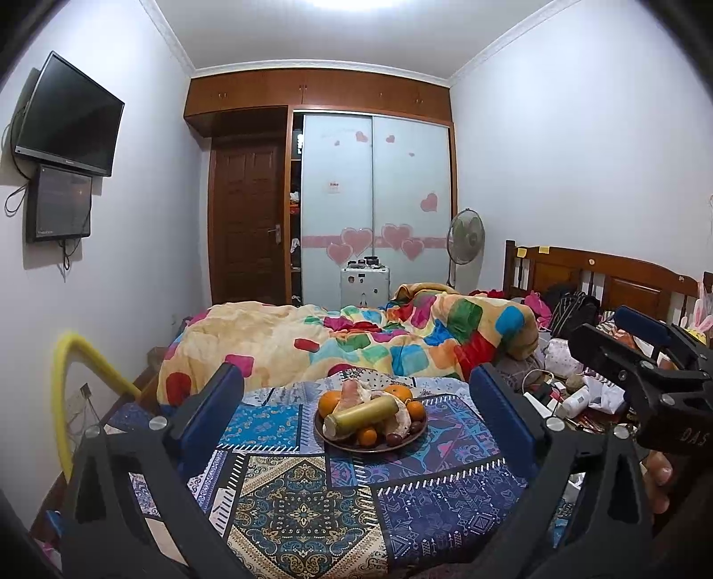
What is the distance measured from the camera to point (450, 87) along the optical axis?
7.031 ft

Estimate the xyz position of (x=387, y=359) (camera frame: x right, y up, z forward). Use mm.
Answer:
(90, -214, 793)

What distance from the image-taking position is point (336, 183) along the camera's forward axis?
7.279 ft

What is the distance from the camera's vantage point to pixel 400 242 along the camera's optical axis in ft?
7.817

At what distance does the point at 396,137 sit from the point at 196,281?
2.429 m

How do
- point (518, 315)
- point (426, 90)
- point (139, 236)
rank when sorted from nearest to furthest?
point (518, 315) < point (139, 236) < point (426, 90)

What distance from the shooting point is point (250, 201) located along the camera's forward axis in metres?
2.625

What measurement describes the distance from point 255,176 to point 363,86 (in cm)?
143.3

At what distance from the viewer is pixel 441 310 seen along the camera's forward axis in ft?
3.356

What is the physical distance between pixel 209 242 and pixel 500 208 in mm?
2789

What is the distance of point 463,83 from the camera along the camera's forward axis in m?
1.926

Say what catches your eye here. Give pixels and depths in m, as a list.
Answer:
- patchwork cloth [311,498]: 0.273 m

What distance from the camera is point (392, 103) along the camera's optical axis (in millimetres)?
2110

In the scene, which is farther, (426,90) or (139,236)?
(426,90)

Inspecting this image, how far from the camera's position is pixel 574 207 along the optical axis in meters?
1.111

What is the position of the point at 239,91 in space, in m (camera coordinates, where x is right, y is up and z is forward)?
(-1.054, 1.758, 1.824)

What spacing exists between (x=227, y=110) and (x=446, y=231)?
91.45 inches

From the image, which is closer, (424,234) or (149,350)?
(149,350)
